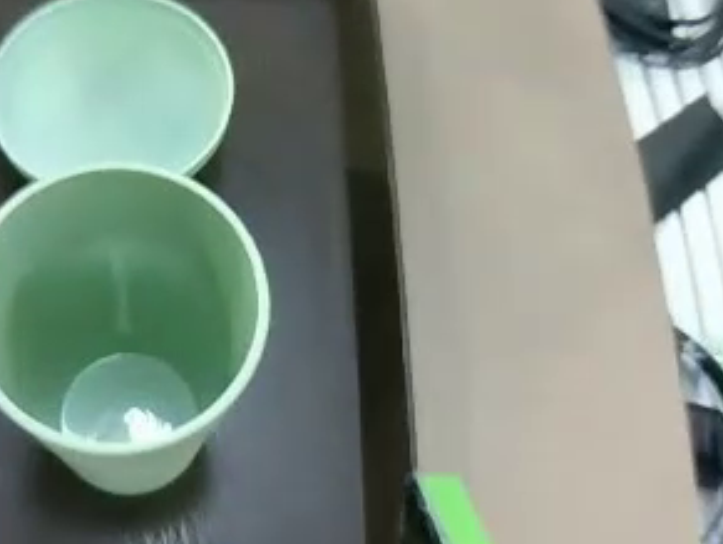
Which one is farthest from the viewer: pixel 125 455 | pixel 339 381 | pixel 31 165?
pixel 339 381

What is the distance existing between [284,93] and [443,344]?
15.8 cm

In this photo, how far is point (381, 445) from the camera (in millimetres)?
405

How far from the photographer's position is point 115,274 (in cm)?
32.0

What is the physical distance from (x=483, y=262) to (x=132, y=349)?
7.29 inches

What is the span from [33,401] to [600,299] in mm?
297

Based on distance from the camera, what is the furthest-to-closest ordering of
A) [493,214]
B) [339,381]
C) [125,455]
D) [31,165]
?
1. [493,214]
2. [339,381]
3. [31,165]
4. [125,455]

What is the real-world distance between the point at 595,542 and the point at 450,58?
0.278m

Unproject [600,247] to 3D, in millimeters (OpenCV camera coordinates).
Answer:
(132, -13, 485)

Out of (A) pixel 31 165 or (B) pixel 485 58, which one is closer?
(A) pixel 31 165

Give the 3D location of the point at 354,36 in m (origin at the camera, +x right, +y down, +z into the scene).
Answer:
(-0.002, -0.131, 0.491)

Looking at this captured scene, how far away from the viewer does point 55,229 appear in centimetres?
27.7

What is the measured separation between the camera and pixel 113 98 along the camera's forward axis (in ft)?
1.343

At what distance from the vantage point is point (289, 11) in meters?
0.498

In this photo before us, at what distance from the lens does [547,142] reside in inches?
19.88

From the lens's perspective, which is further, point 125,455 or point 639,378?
point 639,378

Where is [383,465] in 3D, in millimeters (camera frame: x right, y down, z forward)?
(11, 87, 400)

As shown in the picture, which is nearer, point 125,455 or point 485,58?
point 125,455

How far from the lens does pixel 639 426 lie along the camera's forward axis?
1.475 feet

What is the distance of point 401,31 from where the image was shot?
0.513 m

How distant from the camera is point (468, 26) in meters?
0.526

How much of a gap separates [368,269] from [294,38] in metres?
0.145

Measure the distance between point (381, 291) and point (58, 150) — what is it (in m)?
0.166
